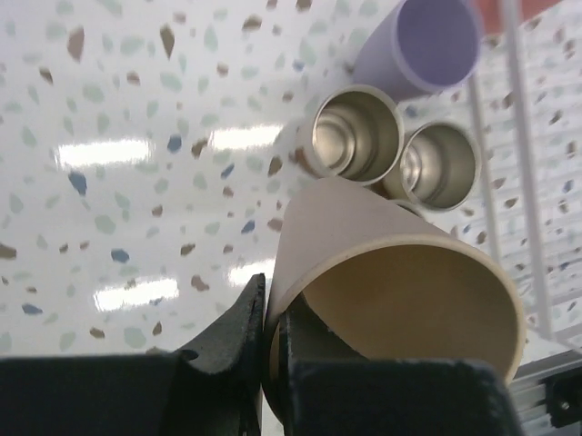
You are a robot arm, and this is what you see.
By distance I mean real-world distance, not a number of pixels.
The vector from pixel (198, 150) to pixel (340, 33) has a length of 18.3 cm.
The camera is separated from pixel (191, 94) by 32.3 cm.
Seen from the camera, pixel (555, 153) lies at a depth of 43.3 cm.
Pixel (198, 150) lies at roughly 33.0 cm from the camera.
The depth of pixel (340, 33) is 35.1 cm.
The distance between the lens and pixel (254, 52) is 33.3 cm.
